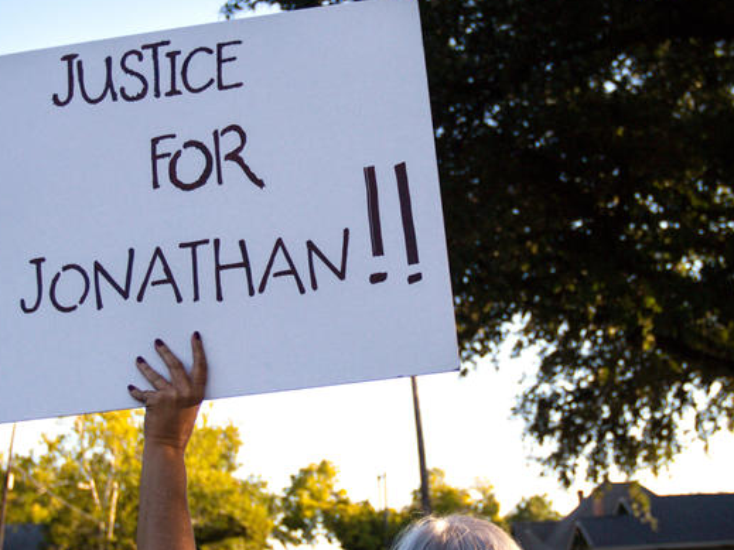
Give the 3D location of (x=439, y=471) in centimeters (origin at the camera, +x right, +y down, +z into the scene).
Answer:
(415, 1131, 5931)

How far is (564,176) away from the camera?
10016 millimetres

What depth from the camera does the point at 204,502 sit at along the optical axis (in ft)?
140

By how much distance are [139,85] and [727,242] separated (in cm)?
768

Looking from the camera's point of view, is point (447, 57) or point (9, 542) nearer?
point (447, 57)

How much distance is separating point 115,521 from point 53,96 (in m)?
42.1

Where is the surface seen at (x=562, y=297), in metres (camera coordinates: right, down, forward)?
(1.89, 0.22, 10.05)

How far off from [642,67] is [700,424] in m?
4.79

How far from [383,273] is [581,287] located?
777cm

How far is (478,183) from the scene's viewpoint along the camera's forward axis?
947cm

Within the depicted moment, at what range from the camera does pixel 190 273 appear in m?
2.30

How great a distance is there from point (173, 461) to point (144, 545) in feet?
0.52

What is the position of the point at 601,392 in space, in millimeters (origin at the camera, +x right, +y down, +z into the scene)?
(2897, 1444, 12655)

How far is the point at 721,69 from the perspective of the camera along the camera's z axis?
10908 mm

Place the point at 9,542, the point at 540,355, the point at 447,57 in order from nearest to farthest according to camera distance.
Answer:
the point at 447,57, the point at 540,355, the point at 9,542

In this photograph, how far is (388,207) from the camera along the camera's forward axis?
7.56 ft

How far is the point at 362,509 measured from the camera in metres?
55.4

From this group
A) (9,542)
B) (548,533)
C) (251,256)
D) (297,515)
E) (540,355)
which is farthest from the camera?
(9,542)

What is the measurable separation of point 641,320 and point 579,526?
141 ft

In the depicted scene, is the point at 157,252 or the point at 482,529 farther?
the point at 157,252

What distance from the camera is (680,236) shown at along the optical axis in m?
9.21

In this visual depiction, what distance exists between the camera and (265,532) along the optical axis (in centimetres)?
4435

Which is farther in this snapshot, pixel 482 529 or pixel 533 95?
pixel 533 95
